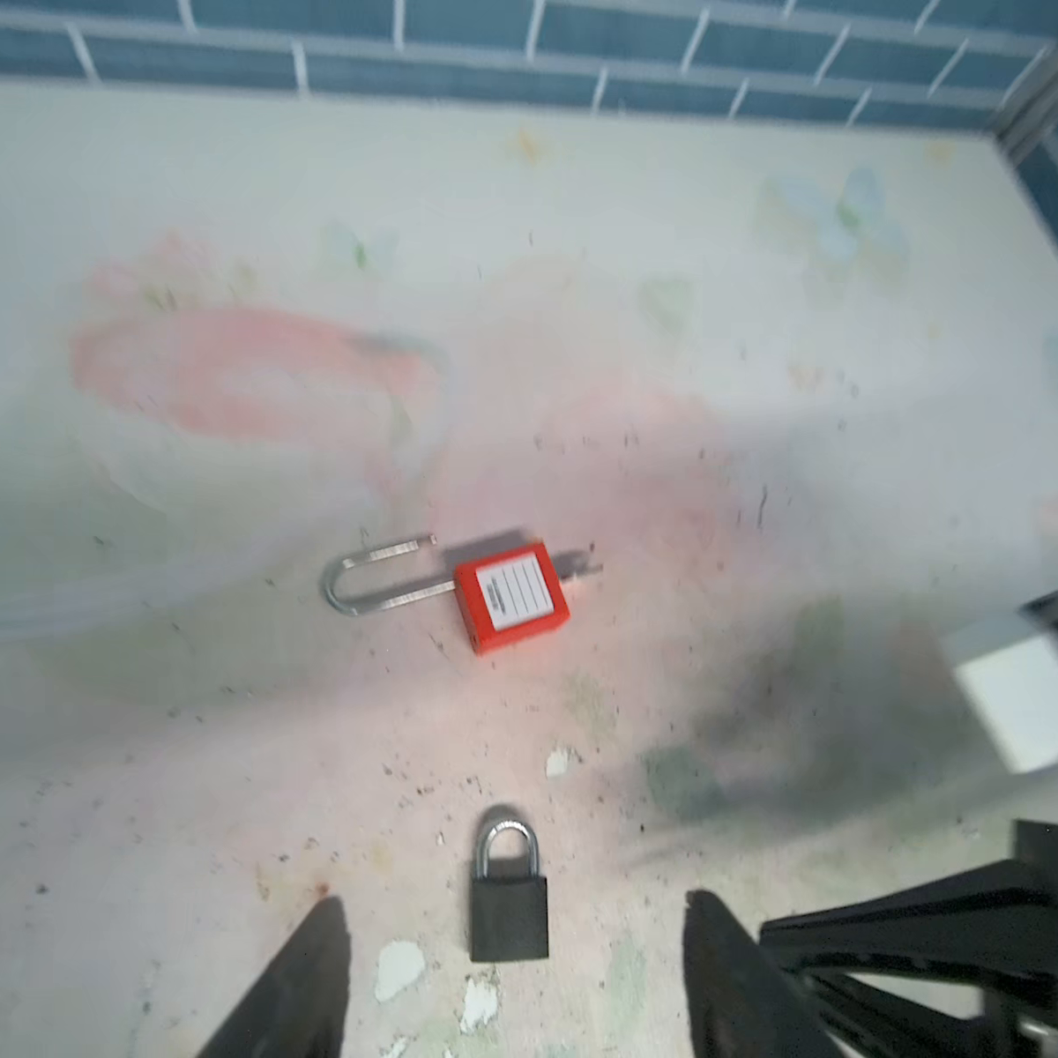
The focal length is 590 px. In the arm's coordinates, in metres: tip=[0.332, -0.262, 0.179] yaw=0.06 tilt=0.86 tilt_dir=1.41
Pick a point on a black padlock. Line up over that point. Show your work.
Black padlock: at (510, 902)
Going straight down, the gripper lands at: (403, 860)
Gap right in the image: about 0.042 m
Gap up in the image: about -0.016 m
Image right, in the arm's axes = (cos(yaw), sin(yaw)) = (cos(0.06), sin(0.06)) = (0.998, 0.060)
Image up, in the arm's axes = (-sin(yaw), cos(yaw)) = (-0.060, 0.998)
Move = gap right * image right + gap up * image up = 0.042 * (0.998, 0.060) + (-0.016) * (-0.060, 0.998) = (0.043, -0.013) m
New position = tip + move = (0.332, -0.262) + (0.043, -0.013) = (0.375, -0.275) m
Distance to move = sqrt(0.043^2 + (-0.013)^2) = 0.045 m
Lined up already (within 0.02 m)? 0.045 >= 0.02, so no
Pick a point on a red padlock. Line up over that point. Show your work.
Red padlock: at (512, 598)
Going straight down, the gripper lands at: (403, 860)
Gap right in the image: about 0.041 m
Gap up in the image: about 0.103 m
Image right, in the arm's axes = (cos(yaw), sin(yaw)) = (cos(0.06), sin(0.06)) = (0.998, 0.060)
Image up, in the arm's axes = (-sin(yaw), cos(yaw)) = (-0.060, 0.998)
Move = gap right * image right + gap up * image up = 0.041 * (0.998, 0.060) + 0.103 * (-0.060, 0.998) = (0.035, 0.105) m
New position = tip + move = (0.332, -0.262) + (0.035, 0.105) = (0.367, -0.157) m
Distance to move = sqrt(0.035^2 + 0.105^2) = 0.111 m
Lined up already (within 0.02 m)? 0.111 >= 0.02, so no
